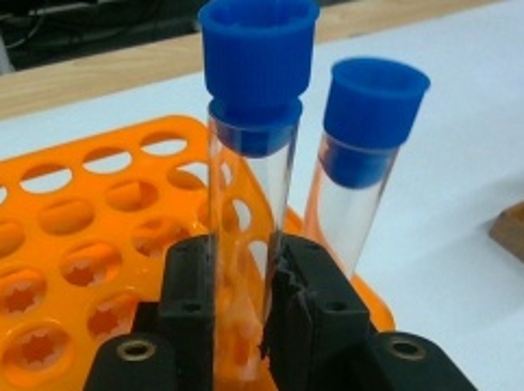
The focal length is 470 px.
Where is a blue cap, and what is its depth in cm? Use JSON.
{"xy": [257, 31], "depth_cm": 5.3}
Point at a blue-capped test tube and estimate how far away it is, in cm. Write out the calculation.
Position in the image: (379, 87)
Edge pixels: (315, 240), (386, 62)
Size in the image = sqrt((386 - 315)^2 + (240 - 62)^2) = 192 px
True size: about 3.3 cm
Depth = focal length * true size / size in the image = 470 * 3.3 / 192 = 8.1 cm
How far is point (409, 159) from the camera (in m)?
0.25
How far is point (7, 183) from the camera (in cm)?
16.1
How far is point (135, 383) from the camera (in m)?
0.07
